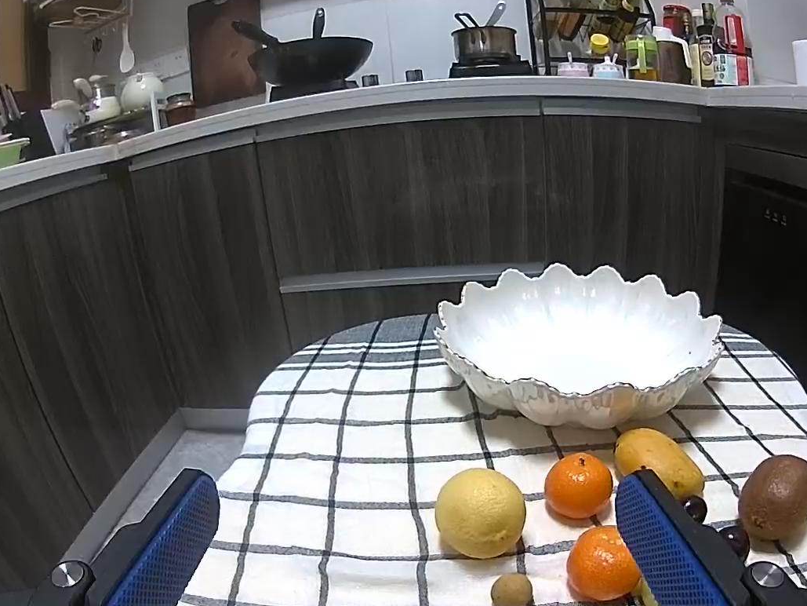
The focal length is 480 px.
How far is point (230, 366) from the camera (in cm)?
113.1
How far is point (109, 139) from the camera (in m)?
1.220
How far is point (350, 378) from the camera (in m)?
0.504
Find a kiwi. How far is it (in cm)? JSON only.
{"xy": [782, 491], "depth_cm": 22.5}
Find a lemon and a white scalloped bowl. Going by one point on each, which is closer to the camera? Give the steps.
Lemon: at (481, 512), depth ≈ 25.6 cm
White scalloped bowl: at (599, 349), depth ≈ 50.1 cm
Compare the depths: 25.6 < 50.1
Answer: lemon
